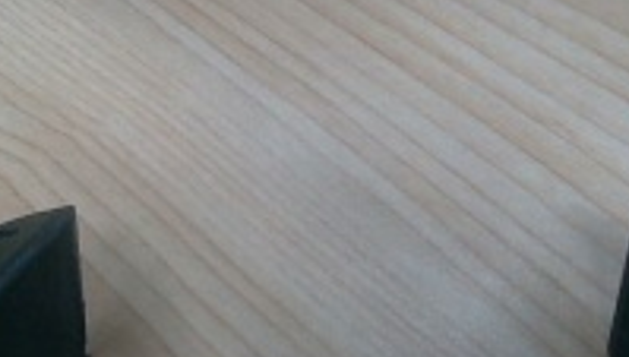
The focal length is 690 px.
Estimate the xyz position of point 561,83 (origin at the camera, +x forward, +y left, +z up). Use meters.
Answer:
(0.128, -0.044, 0.017)

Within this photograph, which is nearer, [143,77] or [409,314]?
[409,314]

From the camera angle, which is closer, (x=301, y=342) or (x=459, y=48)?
(x=301, y=342)

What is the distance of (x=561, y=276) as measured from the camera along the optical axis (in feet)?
0.354

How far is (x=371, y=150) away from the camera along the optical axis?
11.9 cm

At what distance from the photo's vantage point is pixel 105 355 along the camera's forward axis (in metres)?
0.099

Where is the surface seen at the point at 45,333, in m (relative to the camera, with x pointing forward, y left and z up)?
(0.076, 0.031, -0.018)

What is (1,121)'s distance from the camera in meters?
0.121

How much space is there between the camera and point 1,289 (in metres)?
0.066

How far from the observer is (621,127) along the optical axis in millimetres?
123

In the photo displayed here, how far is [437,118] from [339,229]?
0.028m

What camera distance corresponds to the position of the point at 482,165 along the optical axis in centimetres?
11.8

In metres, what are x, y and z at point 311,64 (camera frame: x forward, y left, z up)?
(0.129, 0.001, 0.021)

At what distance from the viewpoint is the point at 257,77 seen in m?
0.127

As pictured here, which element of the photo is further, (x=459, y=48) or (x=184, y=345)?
(x=459, y=48)

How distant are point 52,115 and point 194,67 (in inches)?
1.07

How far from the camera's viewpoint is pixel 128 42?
13.1 centimetres

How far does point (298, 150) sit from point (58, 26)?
0.055m

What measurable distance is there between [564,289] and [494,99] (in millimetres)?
37

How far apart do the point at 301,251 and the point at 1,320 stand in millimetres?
52
